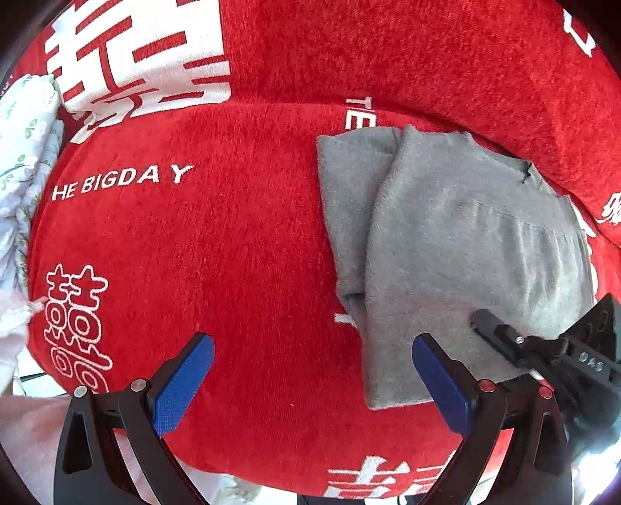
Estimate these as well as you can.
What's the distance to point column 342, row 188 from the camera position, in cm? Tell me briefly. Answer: About 20.1 centimeters.
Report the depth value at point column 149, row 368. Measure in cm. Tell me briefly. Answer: 18.9 centimeters.
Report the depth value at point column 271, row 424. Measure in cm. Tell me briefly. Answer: It's roughly 18.3 centimeters from the lens.
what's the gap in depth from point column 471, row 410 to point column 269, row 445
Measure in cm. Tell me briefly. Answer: Looks like 12.4 centimeters.
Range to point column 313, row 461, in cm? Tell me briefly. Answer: Roughly 17.4 centimeters.
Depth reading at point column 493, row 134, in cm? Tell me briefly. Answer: Looks like 20.0 centimeters.
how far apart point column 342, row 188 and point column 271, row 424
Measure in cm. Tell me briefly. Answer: Straight line: 22.6 centimeters.
